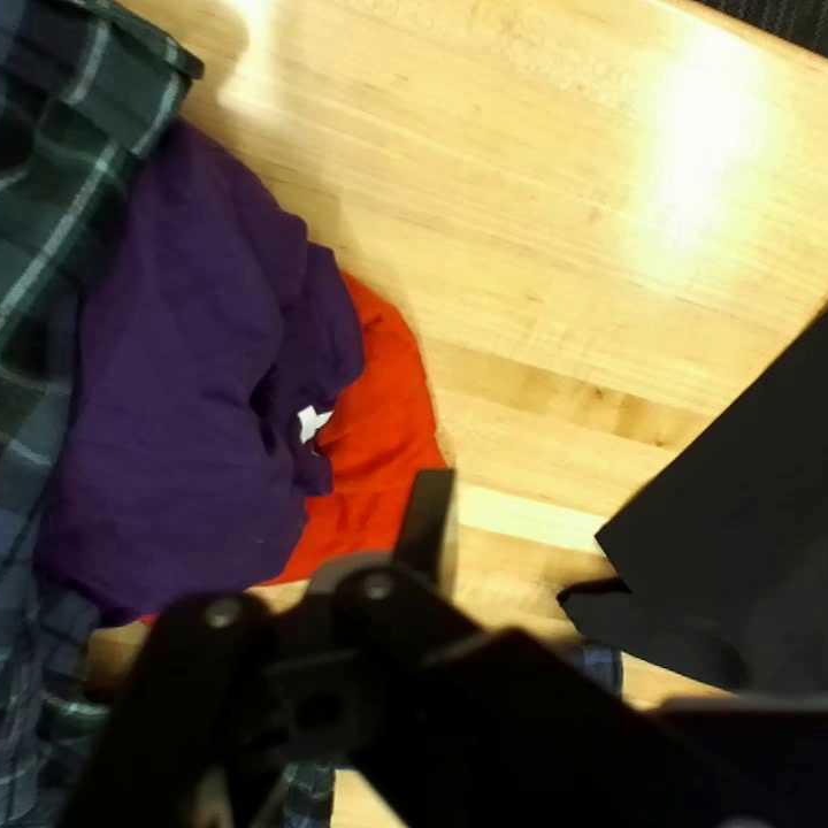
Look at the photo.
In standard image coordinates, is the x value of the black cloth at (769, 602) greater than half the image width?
Yes
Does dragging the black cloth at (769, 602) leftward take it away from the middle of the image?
No
